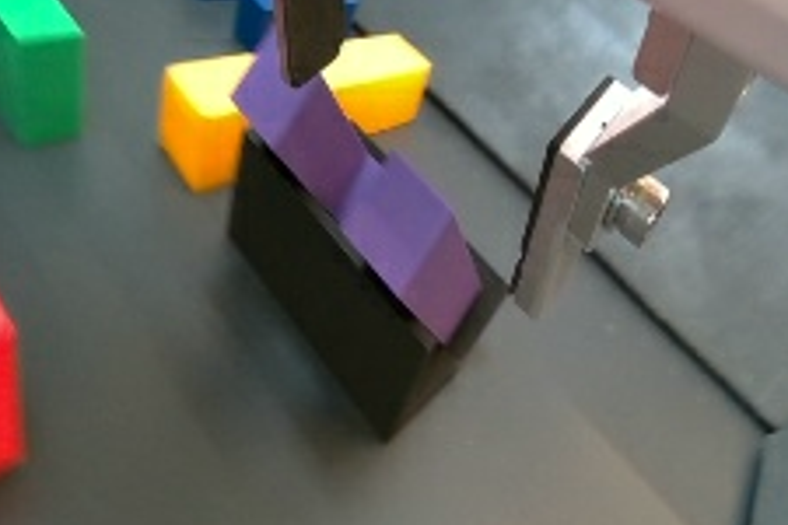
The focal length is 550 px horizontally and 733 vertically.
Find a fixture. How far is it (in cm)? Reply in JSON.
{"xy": [337, 316], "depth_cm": 24.5}
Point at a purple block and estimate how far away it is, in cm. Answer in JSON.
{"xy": [379, 211], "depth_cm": 19.9}
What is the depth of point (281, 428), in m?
0.231
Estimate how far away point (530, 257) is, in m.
0.118
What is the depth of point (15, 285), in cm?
22.5
